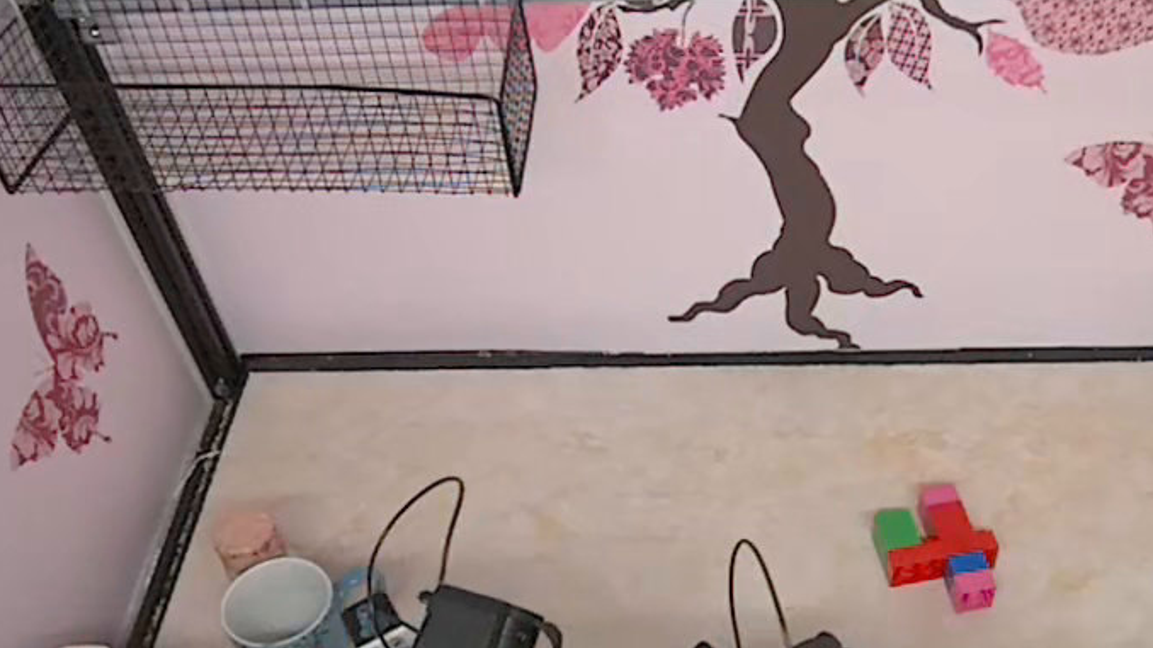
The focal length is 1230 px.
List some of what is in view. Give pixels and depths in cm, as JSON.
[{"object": "red long brick", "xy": [908, 565], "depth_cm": 105.6}, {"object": "small pink cup", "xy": [244, 540], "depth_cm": 95.6}, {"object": "black wire basket", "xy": [97, 92], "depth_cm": 100.0}]
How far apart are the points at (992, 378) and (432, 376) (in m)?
0.559
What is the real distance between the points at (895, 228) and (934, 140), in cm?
10.7
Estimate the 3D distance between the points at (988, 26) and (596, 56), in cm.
32.7
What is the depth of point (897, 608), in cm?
104.9
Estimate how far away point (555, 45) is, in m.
1.015
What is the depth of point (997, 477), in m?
1.145
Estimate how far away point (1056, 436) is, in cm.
117.2
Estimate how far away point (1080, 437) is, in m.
1.167
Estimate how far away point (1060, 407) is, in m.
1.198
